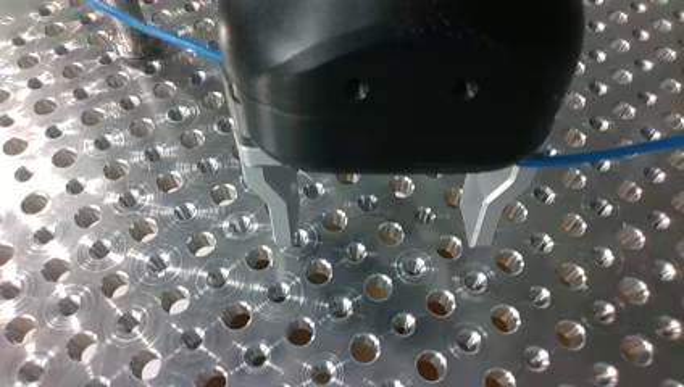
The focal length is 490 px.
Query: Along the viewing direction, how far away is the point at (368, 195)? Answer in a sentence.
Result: The point at (368, 195) sits about 17.4 centimetres away.
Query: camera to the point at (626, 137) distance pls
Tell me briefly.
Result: About 19.2 centimetres.
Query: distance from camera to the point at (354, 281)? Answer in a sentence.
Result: I'd estimate 15.7 centimetres.
